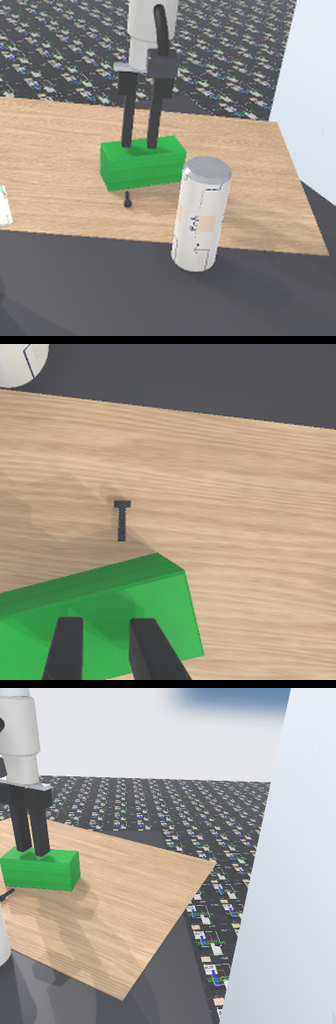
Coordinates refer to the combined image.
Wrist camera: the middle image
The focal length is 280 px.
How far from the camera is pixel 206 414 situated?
0.691ft

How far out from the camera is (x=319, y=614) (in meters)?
0.242

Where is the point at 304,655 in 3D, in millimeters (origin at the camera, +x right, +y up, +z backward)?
(92, -107, -241)

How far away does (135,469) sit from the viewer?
0.197 metres

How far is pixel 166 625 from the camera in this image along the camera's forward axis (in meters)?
0.150

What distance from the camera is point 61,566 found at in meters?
0.183

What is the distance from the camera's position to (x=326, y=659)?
246 millimetres

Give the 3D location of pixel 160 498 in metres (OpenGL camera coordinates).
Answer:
(-0.009, 0.009, -0.203)

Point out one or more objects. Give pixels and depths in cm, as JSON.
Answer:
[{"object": "bolt", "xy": [122, 517], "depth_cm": 18.8}, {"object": "block", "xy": [103, 612], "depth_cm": 13.9}]

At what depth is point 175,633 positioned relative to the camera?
0.498ft

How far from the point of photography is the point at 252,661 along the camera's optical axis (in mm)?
229
